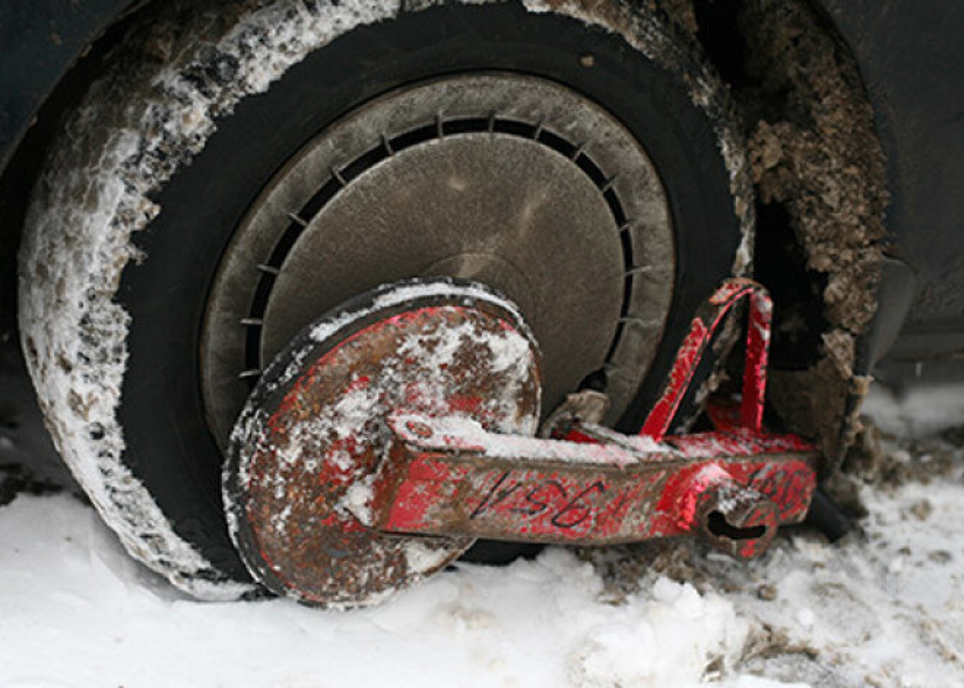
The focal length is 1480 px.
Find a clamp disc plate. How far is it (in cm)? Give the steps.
Location: (349, 431)
Opposite edges: (253, 574), (484, 288)
Size in the image = sqrt((484 - 253)^2 + (574 - 288)^2) = 368 px
True size ≈ 28.0 cm
Distance = focal length * true size / size in the image = 1480 * 28.0 / 368 = 112.6 cm
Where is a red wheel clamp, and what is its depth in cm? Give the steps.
Location: (471, 459)
Opposite edges: (230, 459), (812, 446)
Size in the image = sqrt((812 - 230)^2 + (459 - 446)^2) = 582 px
True size ≈ 45.3 cm
Distance = focal length * true size / size in the image = 1480 * 45.3 / 582 = 115.2 cm
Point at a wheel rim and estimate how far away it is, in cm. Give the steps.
Location: (456, 218)
Opposite edges: (224, 257), (666, 205)
Size in the image = sqrt((666 - 224)^2 + (257 - 205)^2) = 445 px
True size ≈ 34.4 cm
Distance = focal length * true size / size in the image = 1480 * 34.4 / 445 = 114.4 cm
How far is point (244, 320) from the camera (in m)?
1.107
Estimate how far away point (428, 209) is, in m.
1.133
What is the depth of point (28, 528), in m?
1.235
